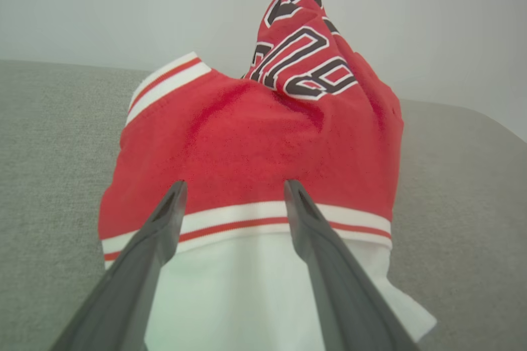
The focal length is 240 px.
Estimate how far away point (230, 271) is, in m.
0.124
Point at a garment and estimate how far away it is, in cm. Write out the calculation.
Pixel: (299, 122)
Opposite edges: (100, 205), (399, 156)
Size in the image = sqrt((399 - 100)^2 + (205 - 156)^2) = 303 px
True size: about 18.5 cm
Distance = focal length * true size / size in the image = 240 * 18.5 / 303 = 14.7 cm
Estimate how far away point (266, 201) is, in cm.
13.1
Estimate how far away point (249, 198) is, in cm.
12.9
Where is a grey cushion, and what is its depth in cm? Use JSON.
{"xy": [18, 122], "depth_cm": 17.6}
